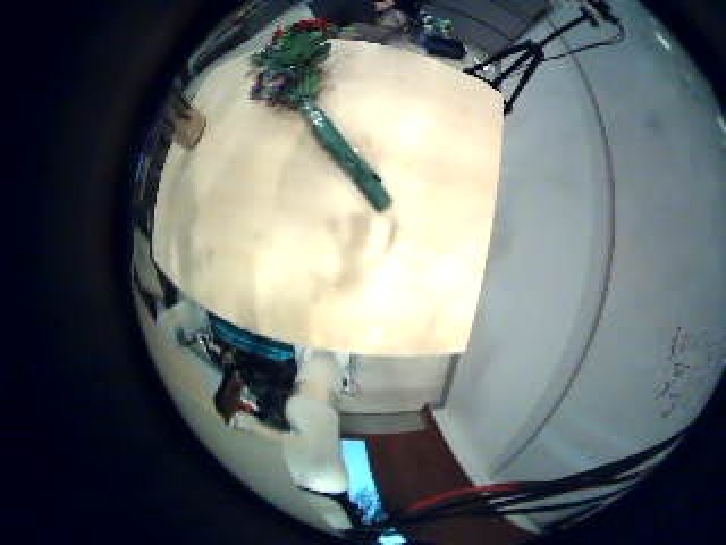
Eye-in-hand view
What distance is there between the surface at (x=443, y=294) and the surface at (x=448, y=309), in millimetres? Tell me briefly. That's roughly 43 millimetres.
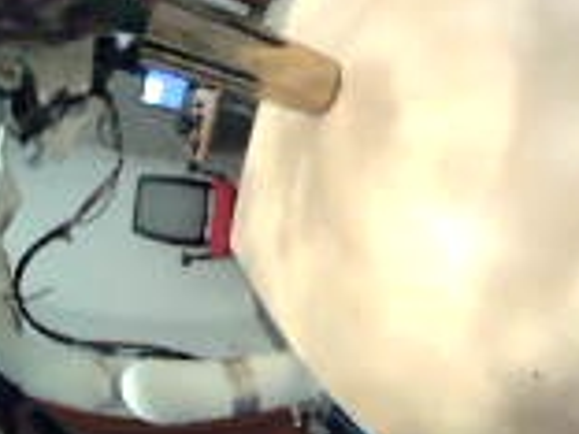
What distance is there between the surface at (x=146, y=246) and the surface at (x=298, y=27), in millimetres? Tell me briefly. That's roughly 2015 millimetres.
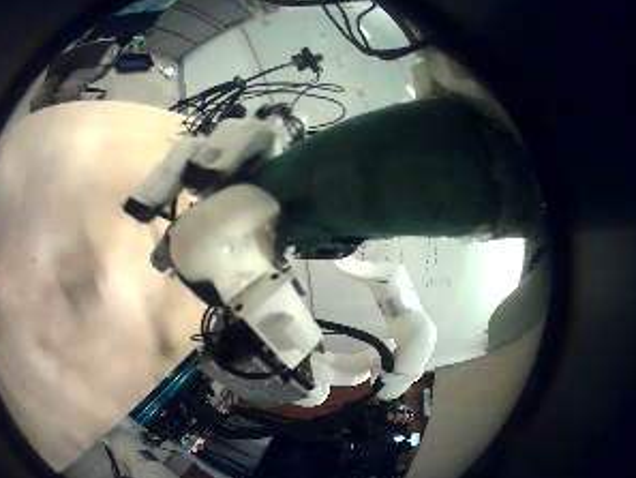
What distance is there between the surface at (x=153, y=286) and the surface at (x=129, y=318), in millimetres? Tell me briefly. That's roughly 98 millimetres.
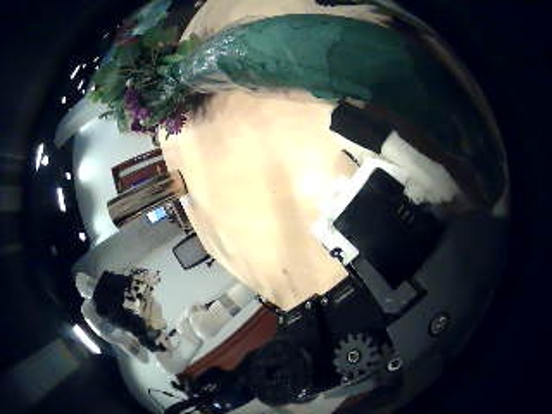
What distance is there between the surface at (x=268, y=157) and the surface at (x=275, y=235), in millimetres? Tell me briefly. That's roughly 97 millimetres.
